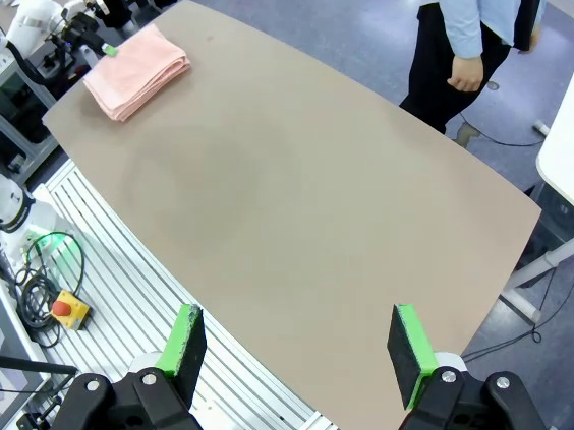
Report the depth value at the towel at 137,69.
0.862 metres.
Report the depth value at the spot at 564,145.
0.725 metres.
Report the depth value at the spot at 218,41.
0.929 metres.
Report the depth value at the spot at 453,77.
0.807 metres.
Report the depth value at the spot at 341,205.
0.707 metres.
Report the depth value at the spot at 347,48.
2.067 metres.
